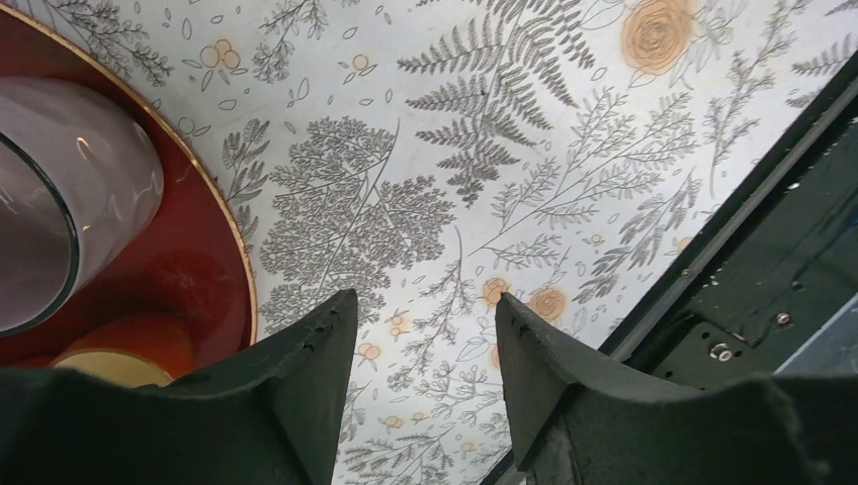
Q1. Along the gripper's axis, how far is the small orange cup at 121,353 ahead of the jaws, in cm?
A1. About 1.1 centimeters

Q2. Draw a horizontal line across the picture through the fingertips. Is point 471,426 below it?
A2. Yes

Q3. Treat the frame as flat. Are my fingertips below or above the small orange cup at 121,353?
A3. Above

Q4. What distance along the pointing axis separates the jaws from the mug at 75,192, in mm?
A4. About 28 millimeters

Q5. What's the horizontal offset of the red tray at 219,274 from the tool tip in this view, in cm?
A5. Left 12.2 centimeters

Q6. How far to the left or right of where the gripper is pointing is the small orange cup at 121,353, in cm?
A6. Left 14.5 centimeters

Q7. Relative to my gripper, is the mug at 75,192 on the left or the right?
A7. Left

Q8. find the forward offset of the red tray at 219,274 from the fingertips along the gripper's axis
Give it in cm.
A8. About 6.9 centimeters

